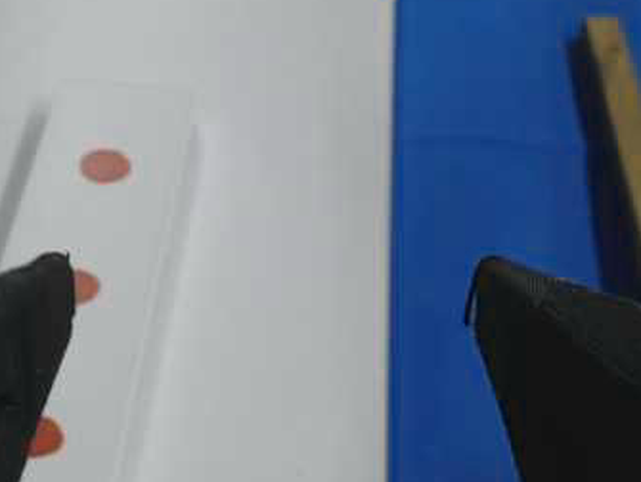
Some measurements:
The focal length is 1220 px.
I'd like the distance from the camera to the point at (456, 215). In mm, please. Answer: 490
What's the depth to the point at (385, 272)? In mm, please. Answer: 463
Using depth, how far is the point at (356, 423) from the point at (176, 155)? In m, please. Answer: 0.131
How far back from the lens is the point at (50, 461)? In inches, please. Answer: 14.8
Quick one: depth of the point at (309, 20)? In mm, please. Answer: 563
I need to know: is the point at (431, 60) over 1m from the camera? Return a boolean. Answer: false
